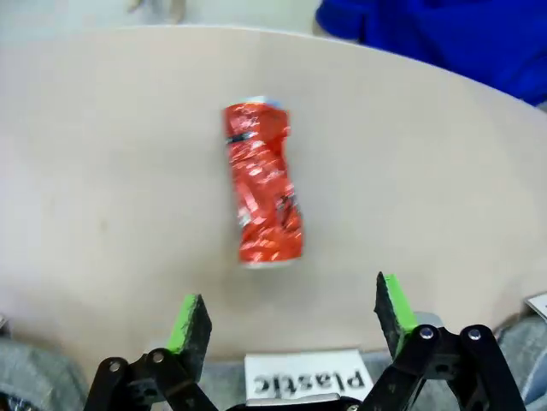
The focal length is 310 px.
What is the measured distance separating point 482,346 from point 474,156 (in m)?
0.286

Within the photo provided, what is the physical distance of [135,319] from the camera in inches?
9.65

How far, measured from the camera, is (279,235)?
8.62 inches

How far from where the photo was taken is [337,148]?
26.8cm

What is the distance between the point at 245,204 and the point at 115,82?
0.163m

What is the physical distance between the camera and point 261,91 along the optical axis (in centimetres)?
25.7

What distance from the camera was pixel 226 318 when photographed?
25.8 cm

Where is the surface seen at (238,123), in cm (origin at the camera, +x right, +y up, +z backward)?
(-2.5, 6.2, -21.8)

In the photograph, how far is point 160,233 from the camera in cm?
24.7

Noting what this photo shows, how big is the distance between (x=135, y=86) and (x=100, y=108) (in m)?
0.037

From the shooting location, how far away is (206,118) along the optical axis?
0.250 metres

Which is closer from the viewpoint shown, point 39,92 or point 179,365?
point 179,365

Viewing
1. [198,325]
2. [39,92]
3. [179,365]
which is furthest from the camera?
[39,92]

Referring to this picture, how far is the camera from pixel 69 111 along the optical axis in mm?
230

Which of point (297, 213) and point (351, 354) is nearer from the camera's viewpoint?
point (297, 213)

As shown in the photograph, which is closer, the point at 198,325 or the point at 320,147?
the point at 198,325

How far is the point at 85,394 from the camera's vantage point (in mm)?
236

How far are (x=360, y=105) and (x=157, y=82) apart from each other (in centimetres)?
18.4

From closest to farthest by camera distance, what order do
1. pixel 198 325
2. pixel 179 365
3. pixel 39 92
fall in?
pixel 179 365 < pixel 198 325 < pixel 39 92

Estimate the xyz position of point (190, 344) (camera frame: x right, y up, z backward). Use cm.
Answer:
(-3.1, -5.1, -10.7)

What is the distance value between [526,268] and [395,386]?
0.395 metres

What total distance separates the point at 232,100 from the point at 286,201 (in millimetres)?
102

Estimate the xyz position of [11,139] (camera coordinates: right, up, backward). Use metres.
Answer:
(-0.256, 0.068, -0.219)
